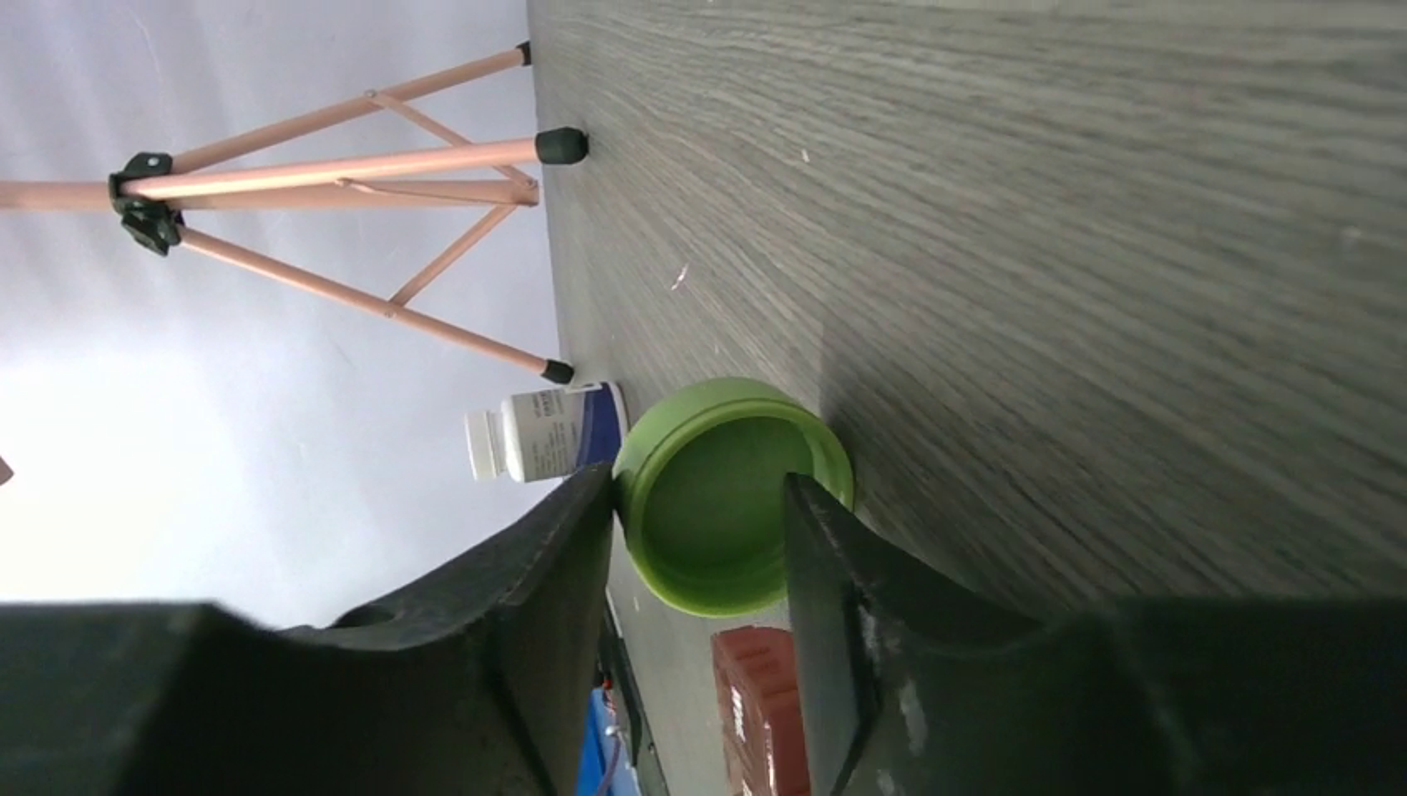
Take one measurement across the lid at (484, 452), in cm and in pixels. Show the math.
True span ≈ 3.7 cm
Edges: (480, 412), (488, 480)
Span in the image = √((488 - 480)² + (480 - 412)²) = 68 px
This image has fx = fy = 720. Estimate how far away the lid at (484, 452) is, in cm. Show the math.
Depth = focal length · true span / span in the image = 720 · 3.7 / 68 = 39.2 cm
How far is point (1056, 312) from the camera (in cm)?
9.2
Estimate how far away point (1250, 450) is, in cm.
7.0
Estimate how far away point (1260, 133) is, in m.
0.065
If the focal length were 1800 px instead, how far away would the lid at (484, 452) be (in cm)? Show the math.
Depth = focal length · true span / span in the image = 1800 · 3.7 / 68 = 97.9 cm
